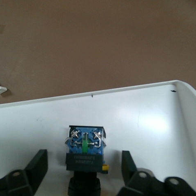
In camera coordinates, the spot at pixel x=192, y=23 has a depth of 0.428 m.
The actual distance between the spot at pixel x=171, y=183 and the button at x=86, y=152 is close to 0.076 m.
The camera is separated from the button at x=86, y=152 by 0.148 m.
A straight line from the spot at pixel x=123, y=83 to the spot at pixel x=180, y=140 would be 0.251 m long.
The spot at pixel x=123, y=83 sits 0.404 m from the camera.
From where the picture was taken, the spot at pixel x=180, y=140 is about 0.168 m away.
